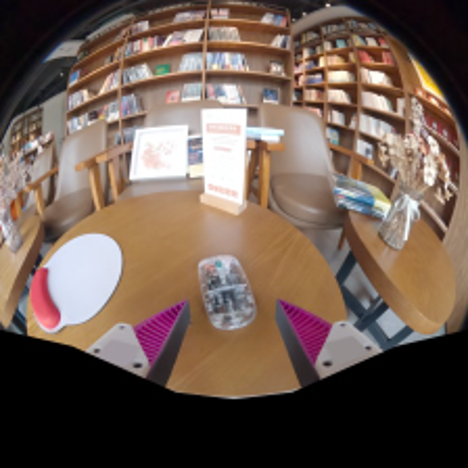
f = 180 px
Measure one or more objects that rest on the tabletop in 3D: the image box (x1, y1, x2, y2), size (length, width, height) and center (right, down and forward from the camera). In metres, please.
transparent computer mouse: [198, 255, 257, 330], [0.112, 0.059, 0.020], [-0.012, 0.073, 0.233] m

